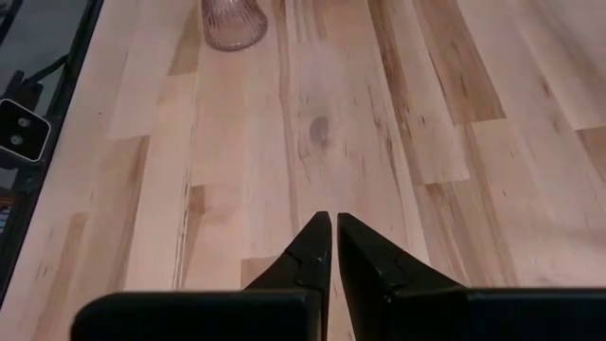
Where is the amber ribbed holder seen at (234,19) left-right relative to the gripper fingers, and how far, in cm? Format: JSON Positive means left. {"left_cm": 8.6}
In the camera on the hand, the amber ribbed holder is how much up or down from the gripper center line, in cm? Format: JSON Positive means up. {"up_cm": 9.1}
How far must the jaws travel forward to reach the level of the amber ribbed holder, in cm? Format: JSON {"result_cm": 24.0}
